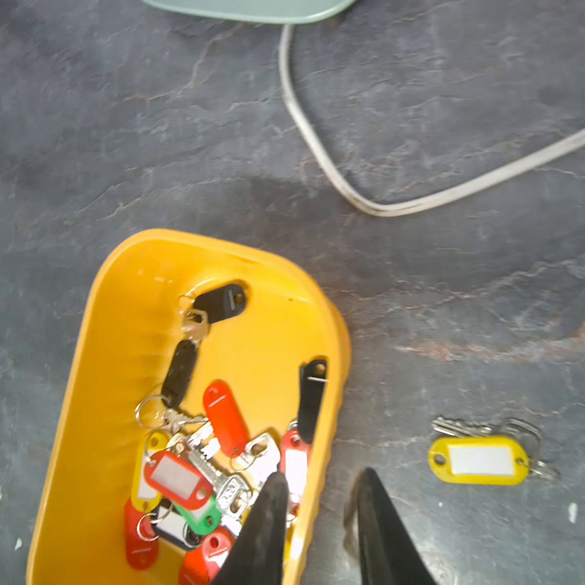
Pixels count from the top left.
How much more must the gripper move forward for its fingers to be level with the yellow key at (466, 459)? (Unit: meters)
I'd say 0.06 meters.
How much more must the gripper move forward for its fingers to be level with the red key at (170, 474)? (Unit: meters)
I'd say 0.09 meters.
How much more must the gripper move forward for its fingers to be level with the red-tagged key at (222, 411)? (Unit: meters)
I'd say 0.11 meters.
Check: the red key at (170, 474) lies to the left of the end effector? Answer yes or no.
Yes.
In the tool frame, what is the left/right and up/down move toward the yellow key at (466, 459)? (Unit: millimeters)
To center the yellow key at (466, 459) on the tool axis, the gripper moves 76 millimeters to the right and 67 millimeters down.
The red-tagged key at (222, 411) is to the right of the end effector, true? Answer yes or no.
No.
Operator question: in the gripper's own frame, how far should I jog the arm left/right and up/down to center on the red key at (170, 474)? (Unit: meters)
The in-plane displacement from the gripper axis to the red key at (170, 474) amounts to 0.11 meters to the left and 0.12 meters down.
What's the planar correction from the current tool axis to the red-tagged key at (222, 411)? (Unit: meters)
Shift 0.07 meters to the left and 0.08 meters down.
